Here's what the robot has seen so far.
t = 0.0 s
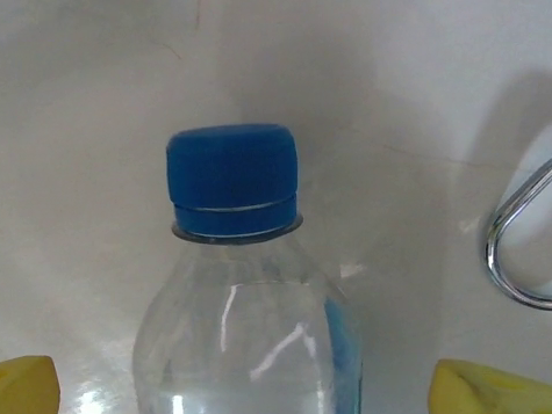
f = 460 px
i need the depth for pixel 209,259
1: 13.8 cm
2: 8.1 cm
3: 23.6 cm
1

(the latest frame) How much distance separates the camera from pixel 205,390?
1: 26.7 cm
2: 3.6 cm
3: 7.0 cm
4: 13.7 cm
4

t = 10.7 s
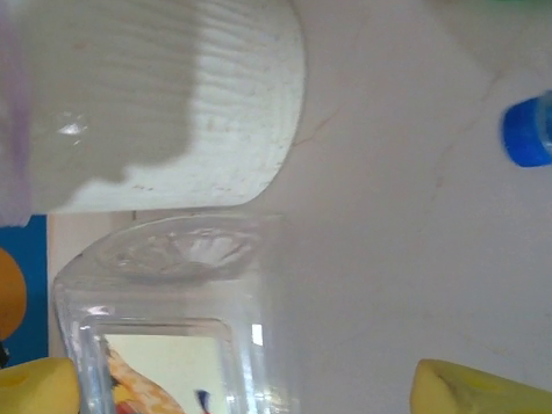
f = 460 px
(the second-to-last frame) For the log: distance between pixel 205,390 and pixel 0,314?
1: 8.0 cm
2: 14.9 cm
1

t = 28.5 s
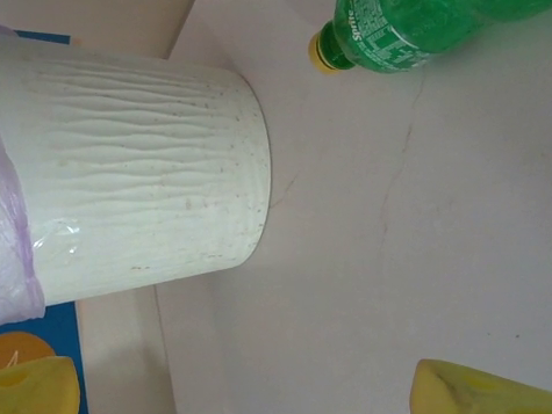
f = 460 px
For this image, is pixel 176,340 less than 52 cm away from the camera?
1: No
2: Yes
1

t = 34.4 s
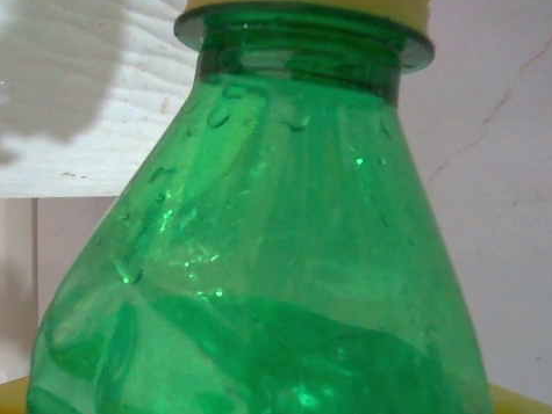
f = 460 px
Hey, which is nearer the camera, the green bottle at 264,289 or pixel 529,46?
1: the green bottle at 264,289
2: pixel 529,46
1

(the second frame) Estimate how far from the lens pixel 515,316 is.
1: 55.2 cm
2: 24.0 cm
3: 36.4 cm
2

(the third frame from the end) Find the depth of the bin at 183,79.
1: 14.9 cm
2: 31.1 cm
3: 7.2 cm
2

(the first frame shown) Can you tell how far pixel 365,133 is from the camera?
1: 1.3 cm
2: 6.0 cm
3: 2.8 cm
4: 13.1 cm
4

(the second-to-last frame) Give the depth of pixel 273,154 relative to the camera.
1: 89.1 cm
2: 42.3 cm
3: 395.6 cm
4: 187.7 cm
2

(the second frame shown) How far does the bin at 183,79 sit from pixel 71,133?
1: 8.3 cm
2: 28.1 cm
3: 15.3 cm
1

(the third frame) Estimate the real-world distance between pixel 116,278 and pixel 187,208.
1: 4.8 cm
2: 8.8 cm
2

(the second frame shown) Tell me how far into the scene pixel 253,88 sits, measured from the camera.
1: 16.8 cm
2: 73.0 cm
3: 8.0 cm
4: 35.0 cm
4

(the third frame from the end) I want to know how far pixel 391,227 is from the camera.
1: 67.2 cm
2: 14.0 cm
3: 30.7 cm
3

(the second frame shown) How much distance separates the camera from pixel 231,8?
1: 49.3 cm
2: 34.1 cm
2

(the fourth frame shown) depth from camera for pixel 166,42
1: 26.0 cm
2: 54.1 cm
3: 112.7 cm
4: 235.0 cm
1

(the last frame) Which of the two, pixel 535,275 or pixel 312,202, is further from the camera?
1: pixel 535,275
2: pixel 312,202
1

